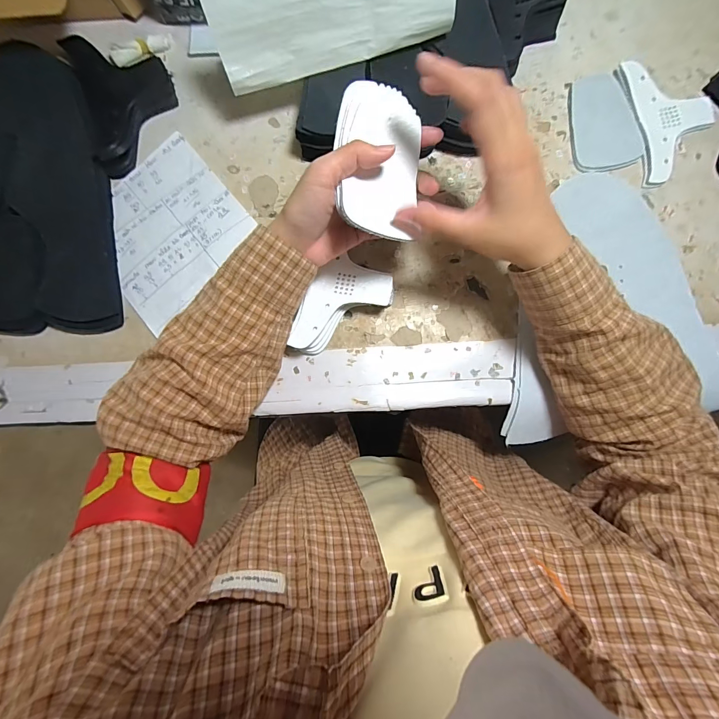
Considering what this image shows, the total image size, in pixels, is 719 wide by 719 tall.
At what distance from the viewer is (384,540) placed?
0.25 m

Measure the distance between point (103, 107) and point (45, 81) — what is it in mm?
60

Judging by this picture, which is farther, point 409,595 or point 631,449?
point 631,449

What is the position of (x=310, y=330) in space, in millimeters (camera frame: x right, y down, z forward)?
(-44, -27, 330)

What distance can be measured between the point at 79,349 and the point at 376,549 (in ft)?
1.13

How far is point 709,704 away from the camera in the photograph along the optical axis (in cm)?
14.7

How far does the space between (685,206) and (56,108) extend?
2.066 ft

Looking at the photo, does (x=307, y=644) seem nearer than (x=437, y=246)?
Yes

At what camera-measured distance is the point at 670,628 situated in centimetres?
17.0

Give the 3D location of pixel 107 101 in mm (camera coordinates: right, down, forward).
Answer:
(-253, -259, 367)

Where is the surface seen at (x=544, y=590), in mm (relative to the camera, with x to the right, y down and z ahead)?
(98, 122, 187)

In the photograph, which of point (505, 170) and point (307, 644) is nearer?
point (307, 644)

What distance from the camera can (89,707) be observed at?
153 mm

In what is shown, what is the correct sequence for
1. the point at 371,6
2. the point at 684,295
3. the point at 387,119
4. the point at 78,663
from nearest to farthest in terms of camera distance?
the point at 78,663 → the point at 387,119 → the point at 371,6 → the point at 684,295

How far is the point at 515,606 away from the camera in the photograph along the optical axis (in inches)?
7.17

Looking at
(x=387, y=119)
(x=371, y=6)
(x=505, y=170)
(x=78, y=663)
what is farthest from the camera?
(x=371, y=6)

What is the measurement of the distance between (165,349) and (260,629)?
0.20 m

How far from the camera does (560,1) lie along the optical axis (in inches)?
13.58

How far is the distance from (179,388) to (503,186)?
276mm

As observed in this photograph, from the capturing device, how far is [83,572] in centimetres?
21.2

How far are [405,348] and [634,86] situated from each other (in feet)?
1.16

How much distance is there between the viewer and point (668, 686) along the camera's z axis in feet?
0.51

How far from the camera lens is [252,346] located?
0.967ft
